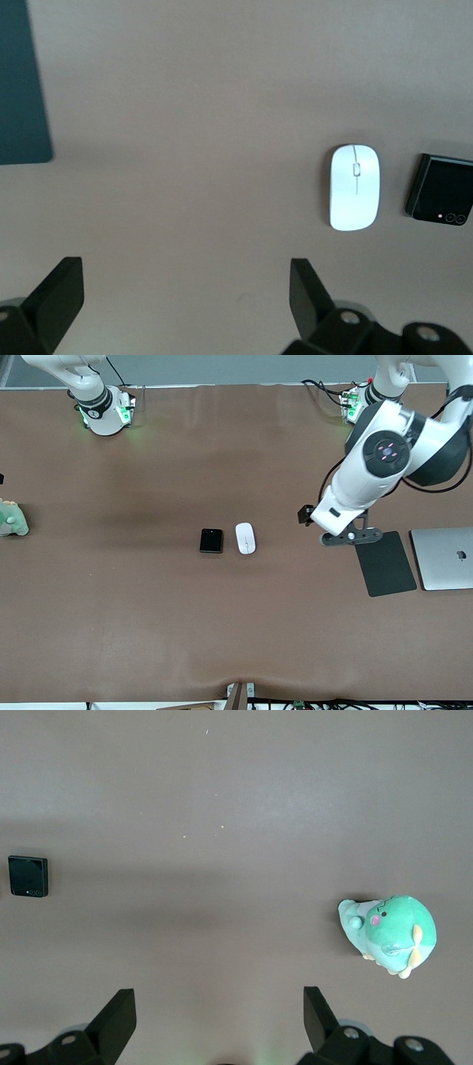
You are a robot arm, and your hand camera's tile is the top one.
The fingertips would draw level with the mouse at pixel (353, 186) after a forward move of 25.0 cm.
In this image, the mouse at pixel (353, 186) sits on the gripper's right.
